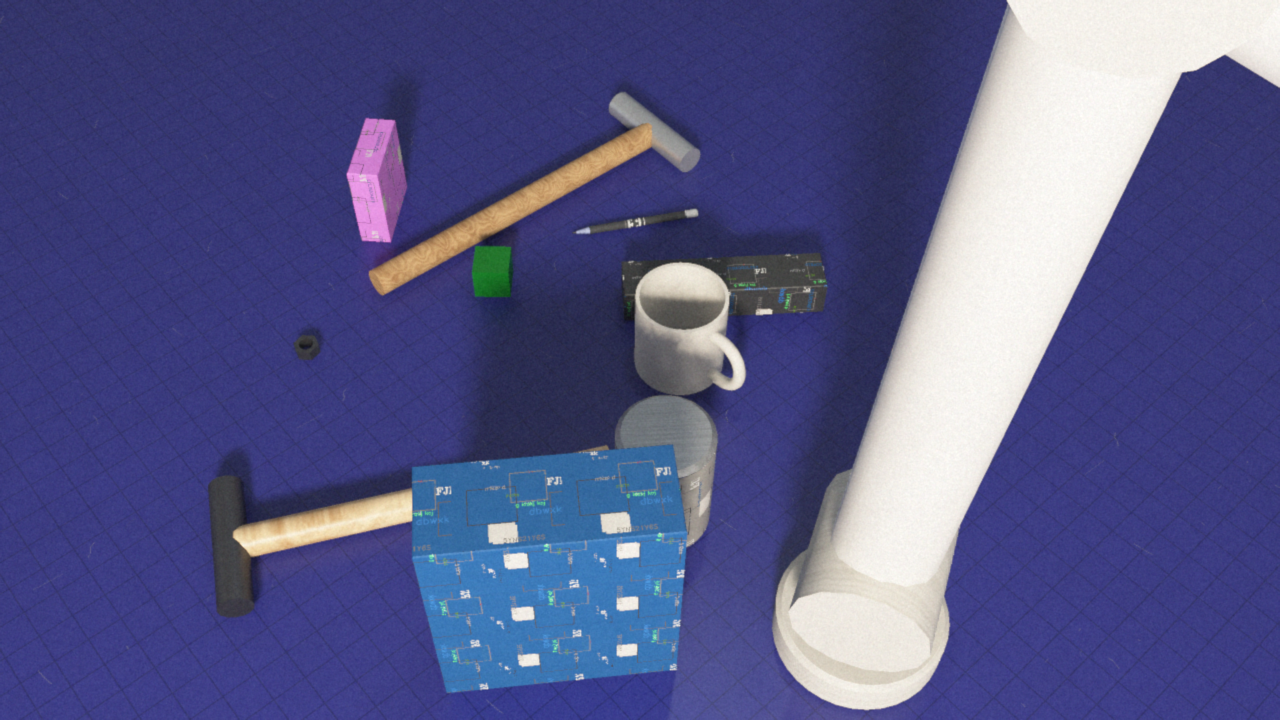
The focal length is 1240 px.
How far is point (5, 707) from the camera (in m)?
0.872
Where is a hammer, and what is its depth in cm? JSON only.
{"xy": [543, 192], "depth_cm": 117.3}
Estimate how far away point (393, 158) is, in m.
1.147
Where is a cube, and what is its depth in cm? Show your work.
Pixel: (492, 271)
Endpoints: (492, 247), (492, 296)
Size in pixels = 296 - 247 = 49 px
Real size: about 4.4 cm
Depth = focal length * real size / size in pixels = 1240 * 4.4 / 49 = 111.3 cm
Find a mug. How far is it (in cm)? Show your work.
Pixel: (684, 350)
Endpoints: (635, 333), (726, 324)
Size in pixels = sqrt((726 - 635)^2 + (333 - 324)^2) = 91 px
Real size: about 7.5 cm
Depth = focal length * real size / size in pixels = 1240 * 7.5 / 91 = 102.2 cm
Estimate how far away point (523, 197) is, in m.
1.165
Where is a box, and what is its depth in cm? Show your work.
Pixel: (377, 180)
Endpoints: (365, 119), (388, 241)
Size in pixels = sqrt((388 - 365)^2 + (241 - 119)^2) = 124 px
Real size: about 11.2 cm
Depth = focal length * real size / size in pixels = 1240 * 11.2 / 124 = 112.0 cm
